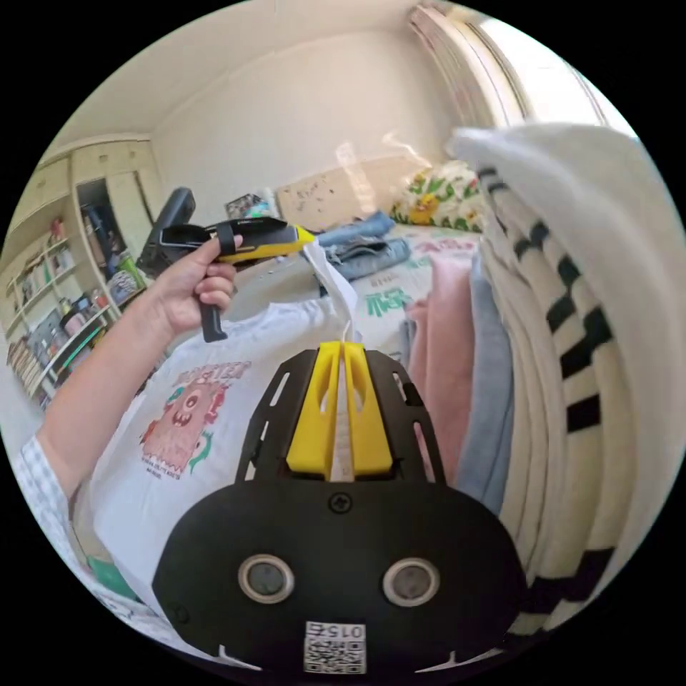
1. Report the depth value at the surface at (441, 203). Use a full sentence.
The camera sees the surface at (441, 203) at a depth of 39 inches.
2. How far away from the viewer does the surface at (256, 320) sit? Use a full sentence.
From the viewpoint of this photo, the surface at (256, 320) is 23 inches away.
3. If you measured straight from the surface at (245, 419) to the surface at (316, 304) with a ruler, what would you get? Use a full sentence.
The segment joining the surface at (245, 419) and the surface at (316, 304) has a length of 14 inches.
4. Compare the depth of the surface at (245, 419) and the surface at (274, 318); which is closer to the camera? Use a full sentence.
Between the surface at (245, 419) and the surface at (274, 318), the one closer to the camera is the surface at (245, 419).
